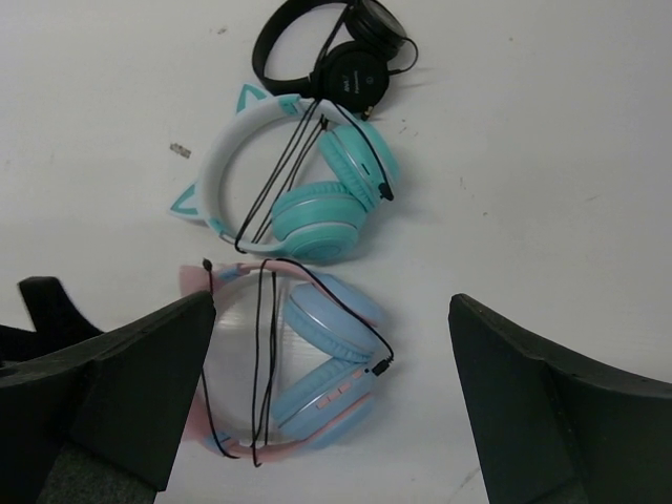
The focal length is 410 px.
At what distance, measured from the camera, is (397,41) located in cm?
42.4

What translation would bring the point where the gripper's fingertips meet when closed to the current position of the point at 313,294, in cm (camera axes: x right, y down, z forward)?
(-2.0, 1.8, 19.2)

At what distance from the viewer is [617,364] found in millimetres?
351

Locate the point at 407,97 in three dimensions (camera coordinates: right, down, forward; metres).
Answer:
(0.068, -0.166, 0.448)

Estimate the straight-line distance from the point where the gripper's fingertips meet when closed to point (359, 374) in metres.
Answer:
0.198

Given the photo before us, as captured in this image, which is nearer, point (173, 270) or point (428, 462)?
point (428, 462)

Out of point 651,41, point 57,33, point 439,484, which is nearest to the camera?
point 439,484

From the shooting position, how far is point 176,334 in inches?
4.64

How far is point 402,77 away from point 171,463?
1.434 feet

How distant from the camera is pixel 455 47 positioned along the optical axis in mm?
455

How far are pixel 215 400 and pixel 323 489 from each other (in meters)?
0.131

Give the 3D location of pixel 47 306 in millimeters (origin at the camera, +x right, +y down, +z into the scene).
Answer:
(-161, 31, 221)

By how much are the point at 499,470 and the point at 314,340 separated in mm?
240

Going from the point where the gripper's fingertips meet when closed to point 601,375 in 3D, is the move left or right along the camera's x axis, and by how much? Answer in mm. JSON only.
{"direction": "right", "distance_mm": 53}

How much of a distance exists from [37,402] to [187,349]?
0.060 m

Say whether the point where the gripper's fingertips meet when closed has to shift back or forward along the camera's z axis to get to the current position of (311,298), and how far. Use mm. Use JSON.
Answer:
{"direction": "forward", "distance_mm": 191}

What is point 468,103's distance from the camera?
43.5cm

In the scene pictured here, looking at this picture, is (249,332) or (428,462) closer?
(428,462)

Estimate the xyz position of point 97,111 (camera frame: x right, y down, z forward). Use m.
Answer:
(-0.313, -0.173, 0.514)

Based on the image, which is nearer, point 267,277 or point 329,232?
point 329,232

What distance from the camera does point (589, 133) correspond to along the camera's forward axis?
406 mm

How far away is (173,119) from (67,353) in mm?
466

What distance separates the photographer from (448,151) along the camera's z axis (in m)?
0.425

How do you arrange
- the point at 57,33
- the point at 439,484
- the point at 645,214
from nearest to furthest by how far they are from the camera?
the point at 439,484 → the point at 645,214 → the point at 57,33

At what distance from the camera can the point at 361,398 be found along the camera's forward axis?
1.066 feet

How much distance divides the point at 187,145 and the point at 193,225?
10.1 centimetres

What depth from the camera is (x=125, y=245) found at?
45.9 cm
